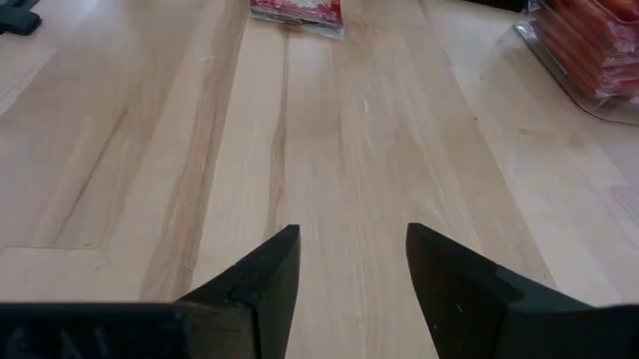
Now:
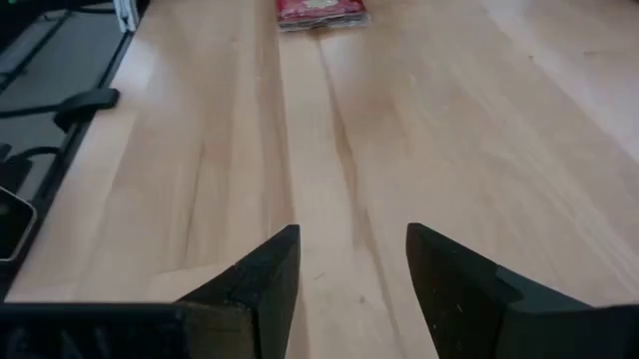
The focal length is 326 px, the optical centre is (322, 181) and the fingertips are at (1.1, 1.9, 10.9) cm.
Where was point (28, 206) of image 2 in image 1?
out of view
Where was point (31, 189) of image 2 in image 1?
out of view
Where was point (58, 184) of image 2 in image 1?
out of view
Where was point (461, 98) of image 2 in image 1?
[405, 138]
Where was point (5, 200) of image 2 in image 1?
out of view
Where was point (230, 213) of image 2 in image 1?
[132, 196]
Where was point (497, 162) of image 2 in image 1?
[421, 209]
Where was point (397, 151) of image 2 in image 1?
[331, 172]
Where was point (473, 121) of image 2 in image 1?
[410, 163]
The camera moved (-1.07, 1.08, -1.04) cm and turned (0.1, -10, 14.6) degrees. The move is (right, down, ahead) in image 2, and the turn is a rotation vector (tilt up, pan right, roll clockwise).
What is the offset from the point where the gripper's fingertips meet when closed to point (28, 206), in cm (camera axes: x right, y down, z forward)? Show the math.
Match in image 1: out of view, so can't triangulate
Depth ≈ 22.1 cm
Right of the camera ≈ -20.2 cm
Down from the camera ≈ 1.7 cm
From the fingertips = (right, down, depth) - fingertips = (-20.2, 1.7, 22.1) - (1.1, 1.9, 10.9) = (-21.3, -0.2, 11.2) cm
Between the fingers? no
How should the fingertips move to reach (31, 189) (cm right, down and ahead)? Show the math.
Match in image 1: out of view, so can't triangulate
Depth ≈ 24.3 cm
Right of the camera ≈ -22.0 cm
Down from the camera ≈ 0.6 cm
From the fingertips = (right, down, depth) - fingertips = (-22.0, 0.6, 24.3) - (1.1, 1.9, 10.9) = (-23.1, -1.3, 13.4) cm
Between the fingers? no
